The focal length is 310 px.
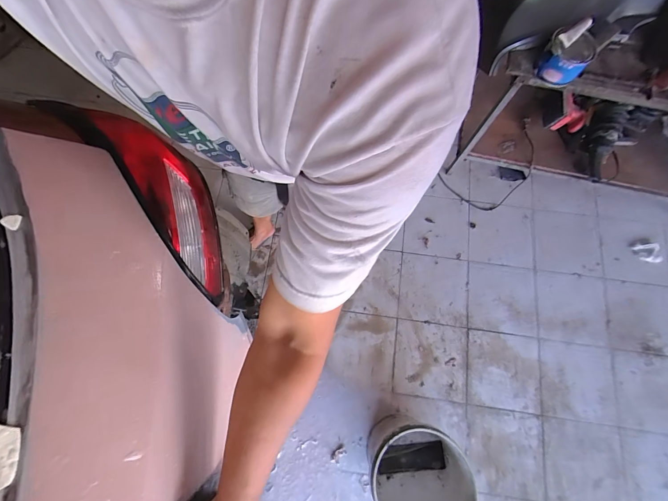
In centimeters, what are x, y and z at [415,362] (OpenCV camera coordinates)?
(33.9, 46.4, 131.2)

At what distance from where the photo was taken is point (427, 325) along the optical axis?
134.0 centimetres

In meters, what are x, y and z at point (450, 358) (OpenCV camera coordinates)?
(0.482, 0.450, 1.318)

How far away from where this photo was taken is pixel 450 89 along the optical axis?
17.3 centimetres

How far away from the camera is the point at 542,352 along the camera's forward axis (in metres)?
1.313

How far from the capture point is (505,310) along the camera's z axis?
137.5 cm

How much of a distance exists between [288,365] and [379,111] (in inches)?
10.26

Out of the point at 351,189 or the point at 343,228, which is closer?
the point at 351,189

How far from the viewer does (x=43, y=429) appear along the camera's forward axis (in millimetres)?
270

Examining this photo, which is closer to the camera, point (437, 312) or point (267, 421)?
point (267, 421)

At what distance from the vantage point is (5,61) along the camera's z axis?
0.464m

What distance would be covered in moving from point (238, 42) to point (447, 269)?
1370 millimetres

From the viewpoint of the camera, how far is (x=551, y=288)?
1.381 metres

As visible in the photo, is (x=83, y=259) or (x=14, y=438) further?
(x=83, y=259)

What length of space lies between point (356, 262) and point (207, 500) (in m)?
0.369

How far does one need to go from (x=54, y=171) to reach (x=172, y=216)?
15.1 cm

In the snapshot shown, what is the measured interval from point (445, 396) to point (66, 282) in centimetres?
133.1

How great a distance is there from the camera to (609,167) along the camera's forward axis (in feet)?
4.693

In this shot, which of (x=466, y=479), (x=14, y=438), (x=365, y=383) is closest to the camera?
(x=14, y=438)

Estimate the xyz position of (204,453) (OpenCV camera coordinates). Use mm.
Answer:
(-164, 256, 391)

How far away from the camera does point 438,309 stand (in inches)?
53.77

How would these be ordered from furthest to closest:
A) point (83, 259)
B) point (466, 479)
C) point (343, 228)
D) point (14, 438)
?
point (466, 479) > point (83, 259) > point (14, 438) > point (343, 228)

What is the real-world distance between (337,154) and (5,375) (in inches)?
13.65
